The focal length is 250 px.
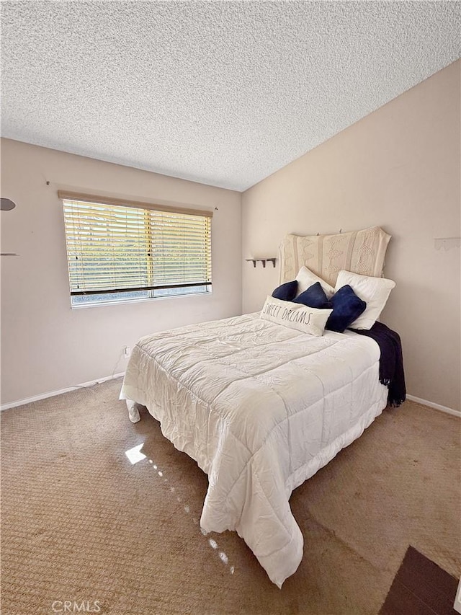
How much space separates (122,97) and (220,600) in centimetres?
285

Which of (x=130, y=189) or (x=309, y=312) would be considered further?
(x=130, y=189)

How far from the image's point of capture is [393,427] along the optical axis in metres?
1.95

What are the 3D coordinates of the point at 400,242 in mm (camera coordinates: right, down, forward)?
(1557, -595, 2314)

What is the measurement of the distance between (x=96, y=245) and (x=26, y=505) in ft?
7.11

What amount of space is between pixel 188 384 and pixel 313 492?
0.92 meters

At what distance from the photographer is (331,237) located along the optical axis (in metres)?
2.71

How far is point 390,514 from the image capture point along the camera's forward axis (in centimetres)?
129

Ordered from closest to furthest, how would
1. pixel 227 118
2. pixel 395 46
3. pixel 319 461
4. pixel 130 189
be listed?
1. pixel 319 461
2. pixel 395 46
3. pixel 227 118
4. pixel 130 189

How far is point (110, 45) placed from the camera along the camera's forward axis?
142 centimetres

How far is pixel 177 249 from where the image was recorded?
128 inches

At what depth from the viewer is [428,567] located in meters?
1.06

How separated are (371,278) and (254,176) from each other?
2042mm

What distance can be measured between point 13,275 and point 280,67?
2678mm

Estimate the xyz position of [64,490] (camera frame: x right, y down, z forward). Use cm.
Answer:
(-96, 106, 146)

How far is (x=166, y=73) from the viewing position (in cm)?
165

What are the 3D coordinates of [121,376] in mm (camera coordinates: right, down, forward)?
(-1252, 794, 2895)

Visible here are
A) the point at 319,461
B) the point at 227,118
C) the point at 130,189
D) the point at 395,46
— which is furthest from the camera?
the point at 130,189

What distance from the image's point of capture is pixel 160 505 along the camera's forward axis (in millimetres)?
1351

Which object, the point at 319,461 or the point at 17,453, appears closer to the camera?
the point at 319,461

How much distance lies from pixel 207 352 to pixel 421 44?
8.28ft

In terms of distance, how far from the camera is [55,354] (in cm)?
249

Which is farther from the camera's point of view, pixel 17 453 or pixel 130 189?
pixel 130 189
